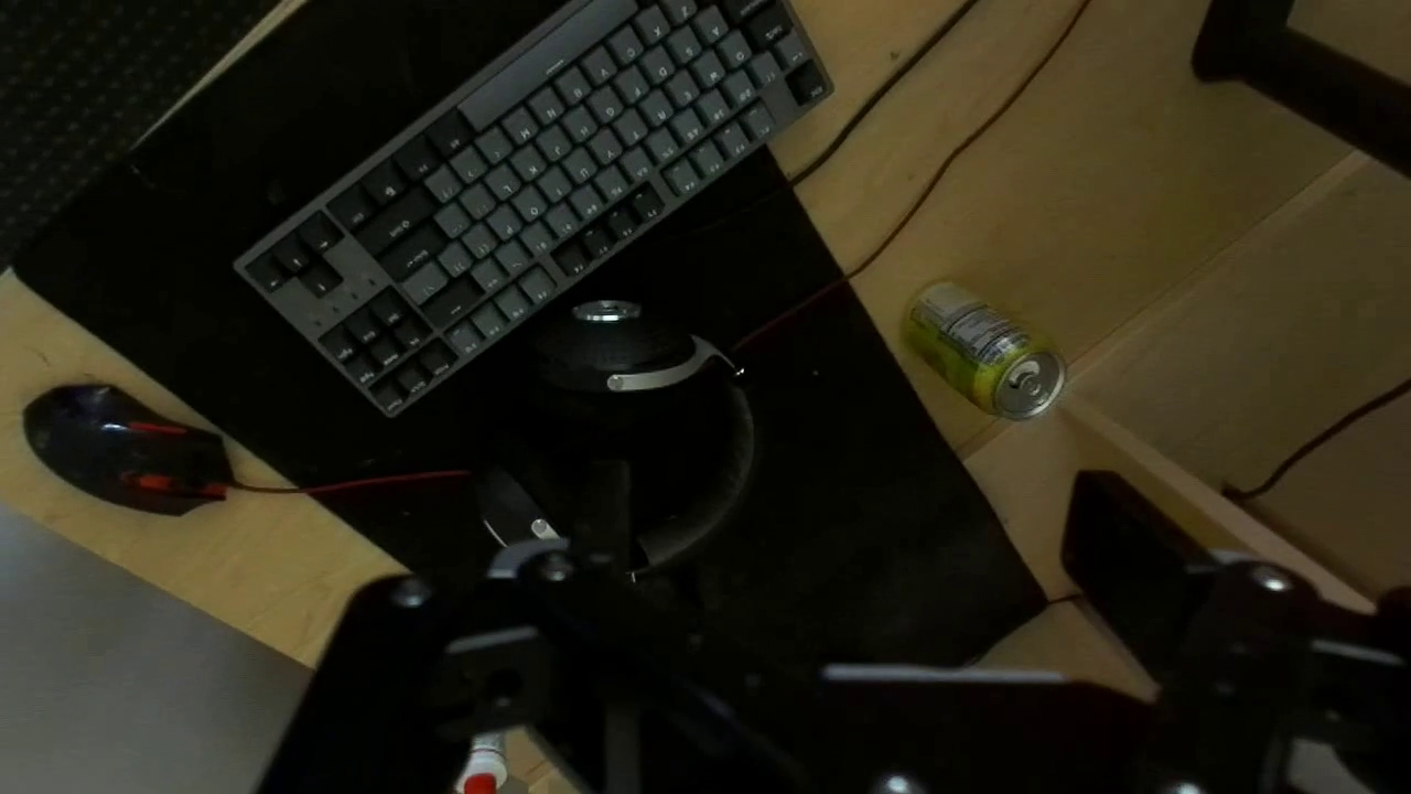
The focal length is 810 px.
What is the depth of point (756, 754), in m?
0.075
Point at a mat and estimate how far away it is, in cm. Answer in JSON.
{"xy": [860, 475], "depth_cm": 70.4}
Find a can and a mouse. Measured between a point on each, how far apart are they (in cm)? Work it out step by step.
Can: pixel (970, 335), depth ≈ 55.7 cm
Mouse: pixel (122, 448), depth ≈ 50.2 cm
Gap in the image plane ≈ 54.9 cm
Depth gap = 55.7 - 50.2 = 5.5 cm
Total distance = √(gap in the image plane² + depth gap²) = √(54.9² + 5.5²) = 55.2 cm
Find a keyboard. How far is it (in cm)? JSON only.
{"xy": [540, 188], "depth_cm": 48.7}
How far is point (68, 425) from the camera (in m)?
0.494
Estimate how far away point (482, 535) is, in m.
0.632
